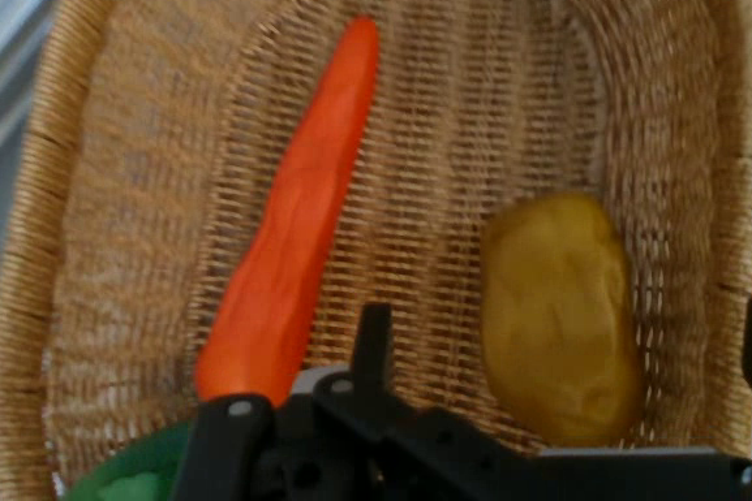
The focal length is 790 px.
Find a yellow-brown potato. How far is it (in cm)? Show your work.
Position in the image: (557, 328)
Opposite edges: (483, 332), (631, 313)
Apparent size = sqrt((631 - 483)**2 + (332 - 313)**2) = 149 px
True size ~ 5.2 cm
Depth = focal length * true size / apparent size = 790 * 5.2 / 149 = 27.6 cm
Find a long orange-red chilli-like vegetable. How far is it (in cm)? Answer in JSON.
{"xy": [253, 352], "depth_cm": 29.7}
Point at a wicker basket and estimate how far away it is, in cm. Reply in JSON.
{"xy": [568, 20], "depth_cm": 34.2}
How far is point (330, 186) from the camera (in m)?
0.320
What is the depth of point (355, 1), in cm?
35.9
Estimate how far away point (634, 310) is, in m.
0.296
